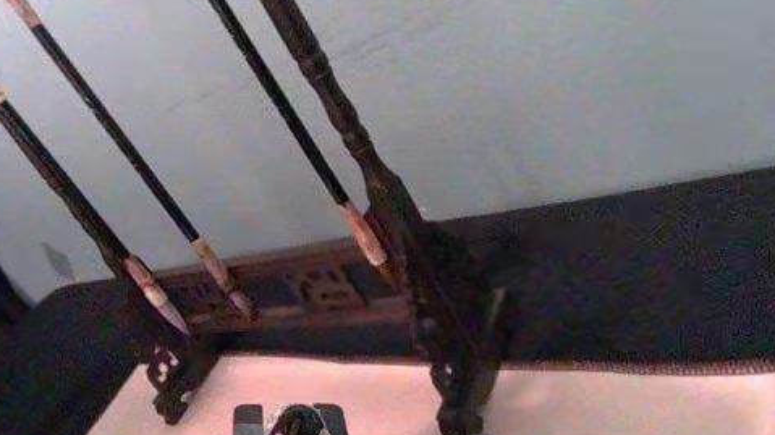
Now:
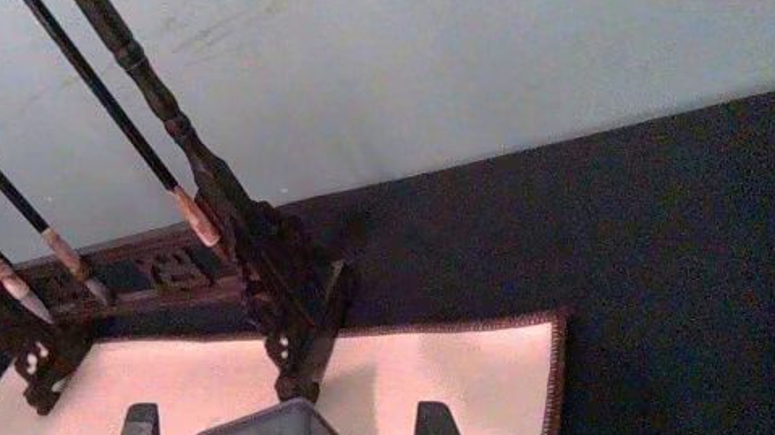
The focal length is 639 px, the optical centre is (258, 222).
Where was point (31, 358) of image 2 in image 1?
[162, 366]
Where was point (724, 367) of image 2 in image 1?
out of view
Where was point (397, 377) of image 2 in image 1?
[578, 419]
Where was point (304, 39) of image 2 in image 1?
[466, 53]
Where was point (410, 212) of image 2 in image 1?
[574, 239]
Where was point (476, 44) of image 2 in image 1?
[666, 60]
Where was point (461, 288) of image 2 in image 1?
[648, 326]
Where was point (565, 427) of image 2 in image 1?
out of view
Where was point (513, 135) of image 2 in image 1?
[700, 160]
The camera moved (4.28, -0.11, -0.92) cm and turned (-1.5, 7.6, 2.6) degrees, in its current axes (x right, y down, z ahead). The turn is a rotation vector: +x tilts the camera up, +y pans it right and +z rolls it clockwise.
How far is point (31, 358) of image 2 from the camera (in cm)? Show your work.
Match in image 1: (162, 366)
Lens distortion: small
With the camera's turn undone = (162, 366) rotated by (1.5, -7.6, -2.6) degrees = (80, 359)
Parallax in x = 80 − 31 = 49 px
Pixels from centre = 80 − 258 = -178 px
Depth = (focal length × move right − pixels from centre × move ahead) ÷ parallax = (639 × 4.28 − (-178) × (-0.92)) ÷ 49 = (2734.92 − 163.76) ÷ 49 = 2571.16 ÷ 49 = 52.5 cm
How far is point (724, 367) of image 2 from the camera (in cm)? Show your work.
Match in image 1: out of view, so can't triangulate
Estimated depth ≈ 24.7 cm
